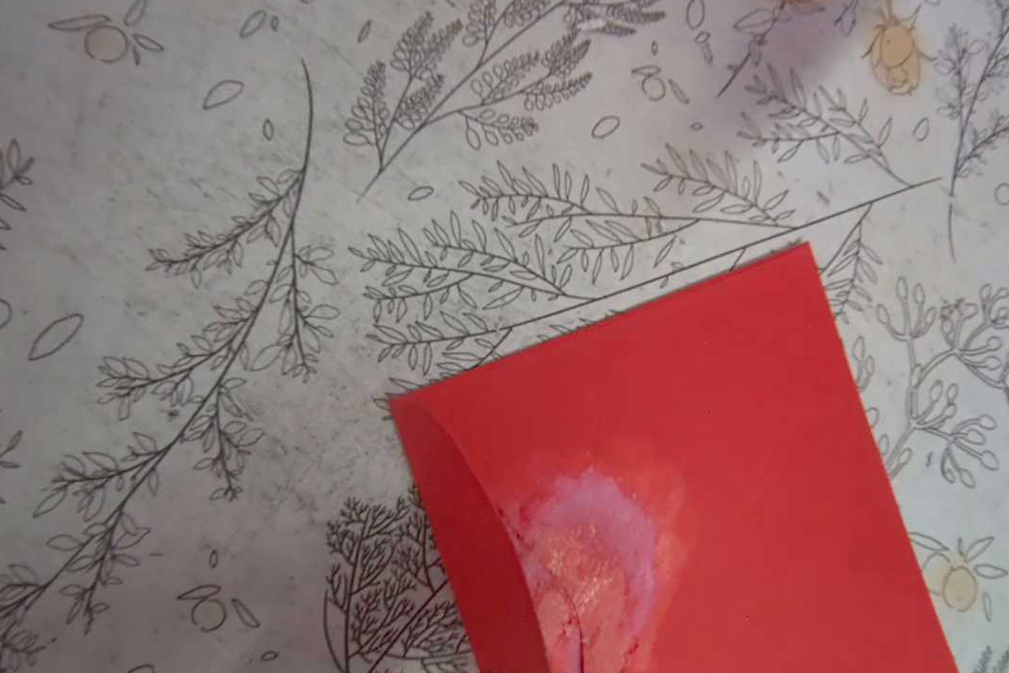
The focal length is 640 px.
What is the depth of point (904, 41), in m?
0.176
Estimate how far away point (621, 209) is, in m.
0.151
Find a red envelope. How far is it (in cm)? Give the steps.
Position in the image: (654, 486)
Edge pixels: (473, 647), (894, 499)
Span in the image = √((894 − 473)² + (647 − 499)²) = 446 px
Actual span ≈ 10.7 cm
Depth = focal length × actual span ÷ span in the image = 640 × 10.7 ÷ 446 = 15.4 cm
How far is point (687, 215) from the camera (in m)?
0.155
